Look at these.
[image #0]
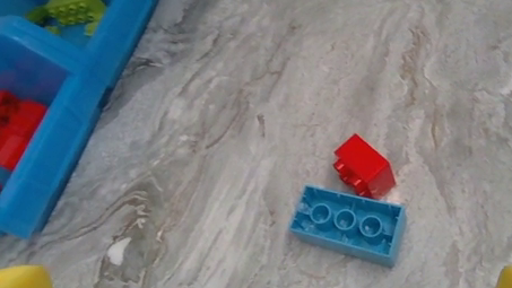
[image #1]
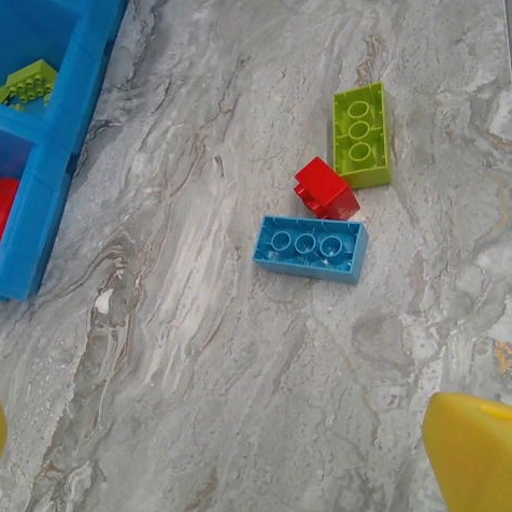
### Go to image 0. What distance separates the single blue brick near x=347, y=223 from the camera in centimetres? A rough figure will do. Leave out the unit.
27

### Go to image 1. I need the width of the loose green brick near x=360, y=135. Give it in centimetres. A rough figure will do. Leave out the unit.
3

